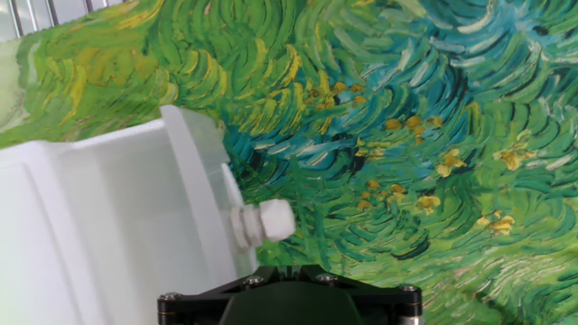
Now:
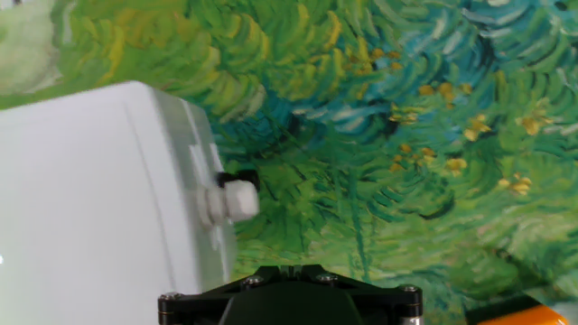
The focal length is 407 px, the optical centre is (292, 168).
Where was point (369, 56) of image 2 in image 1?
[331, 90]
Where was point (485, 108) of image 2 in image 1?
[458, 142]
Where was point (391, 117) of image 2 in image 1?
[357, 152]
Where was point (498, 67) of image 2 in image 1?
[472, 98]
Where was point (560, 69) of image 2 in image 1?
[542, 99]
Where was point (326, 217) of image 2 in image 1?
[293, 255]
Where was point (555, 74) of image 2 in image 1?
[537, 104]
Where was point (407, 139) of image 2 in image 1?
[375, 175]
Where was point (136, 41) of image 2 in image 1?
[97, 79]
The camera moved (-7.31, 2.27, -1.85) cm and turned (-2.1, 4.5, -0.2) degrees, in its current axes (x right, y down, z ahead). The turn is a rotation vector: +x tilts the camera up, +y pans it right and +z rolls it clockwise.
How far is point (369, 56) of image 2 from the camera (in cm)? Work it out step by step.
In image 1: (331, 90)
Lens distortion: small
With the camera's turn undone = (331, 90) rotated by (2.1, -4.5, 0.2) degrees = (299, 75)
Disparity in x = 299 - 369 = -70 px
Pixels from centre = 299 - 292 = 7 px
Depth = (focal length · move right - pixels from centre · move ahead) / disparity = (407 · (-7.31) - 7 · (-1.85)) / (-70) = (-2975.17 - (-12.95)) / (-70) = -2962.22 / (-70) = 42.3 cm
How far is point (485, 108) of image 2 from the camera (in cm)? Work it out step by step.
In image 1: (458, 142)
Lens distortion: small
With the camera's turn undone = (458, 142) rotated by (2.1, -4.5, 0.2) degrees = (422, 128)
Disparity in x = 422 - 485 = -63 px
Pixels from centre = 422 - 292 = 130 px
Depth = (focal length · move right - pixels from centre · move ahead) / disparity = (407 · (-7.31) - 130 · (-1.85)) / (-63) = (-2975.17 - (-240.5)) / (-63) = -2734.67 / (-63) = 43.4 cm
